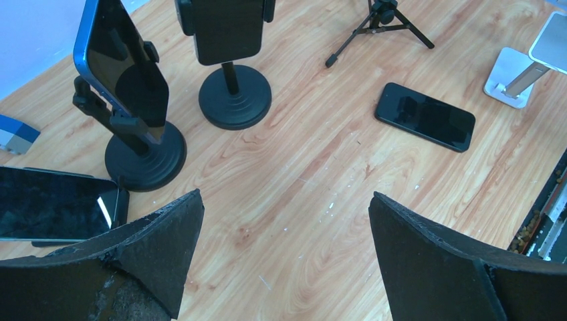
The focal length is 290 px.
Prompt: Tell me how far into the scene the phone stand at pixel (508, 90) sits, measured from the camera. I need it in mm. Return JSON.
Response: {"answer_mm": 438}

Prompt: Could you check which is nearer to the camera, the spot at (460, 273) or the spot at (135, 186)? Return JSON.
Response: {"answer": "spot at (460, 273)"}

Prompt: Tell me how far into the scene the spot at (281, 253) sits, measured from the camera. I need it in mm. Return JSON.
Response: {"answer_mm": 375}

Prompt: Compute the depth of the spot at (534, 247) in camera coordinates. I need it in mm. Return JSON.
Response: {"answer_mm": 383}

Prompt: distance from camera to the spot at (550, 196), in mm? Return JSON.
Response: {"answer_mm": 409}

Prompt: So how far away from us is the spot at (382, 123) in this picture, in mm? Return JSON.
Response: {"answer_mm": 445}

